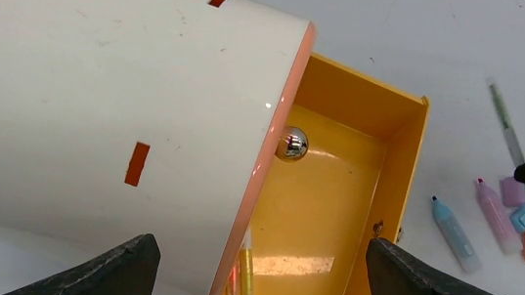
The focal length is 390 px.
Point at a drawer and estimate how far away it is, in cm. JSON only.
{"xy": [404, 198], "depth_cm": 30.2}
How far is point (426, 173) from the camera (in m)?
0.501
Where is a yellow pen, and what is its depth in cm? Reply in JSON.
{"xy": [243, 276], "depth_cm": 32.1}
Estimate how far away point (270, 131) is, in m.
0.197
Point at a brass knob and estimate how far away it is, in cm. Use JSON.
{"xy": [292, 143], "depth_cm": 24.0}
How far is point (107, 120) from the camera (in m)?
0.191
